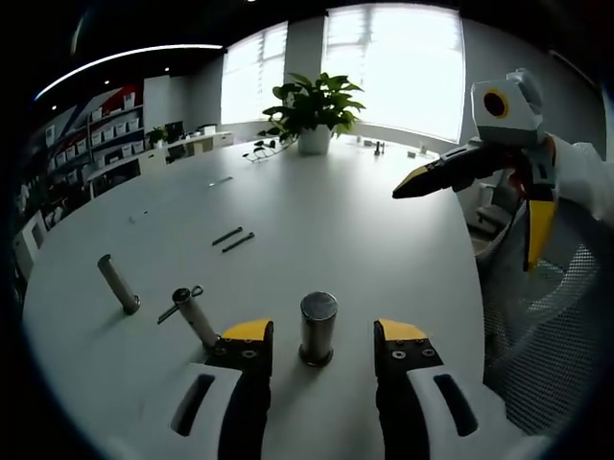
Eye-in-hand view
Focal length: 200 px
cotter pin pixel - (168, 313)
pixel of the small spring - small spring not visible
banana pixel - not in view
measured distance the spot at pixel (418, 154) to the spot at pixel (306, 106) - 33.6 inches
